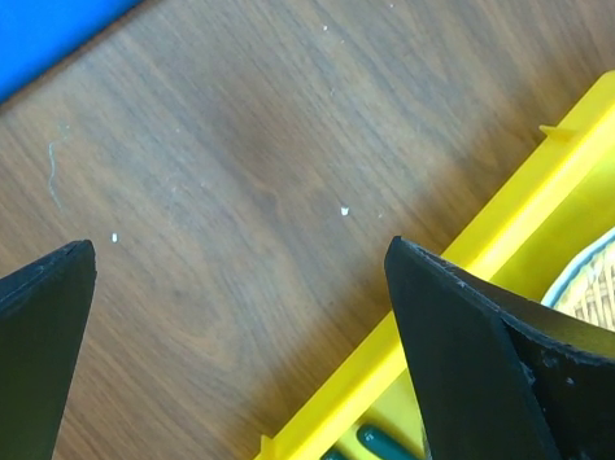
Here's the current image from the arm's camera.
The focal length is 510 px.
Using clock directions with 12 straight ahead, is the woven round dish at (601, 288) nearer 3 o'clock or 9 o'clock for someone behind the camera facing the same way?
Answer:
3 o'clock
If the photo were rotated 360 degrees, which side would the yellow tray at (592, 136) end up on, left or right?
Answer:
right
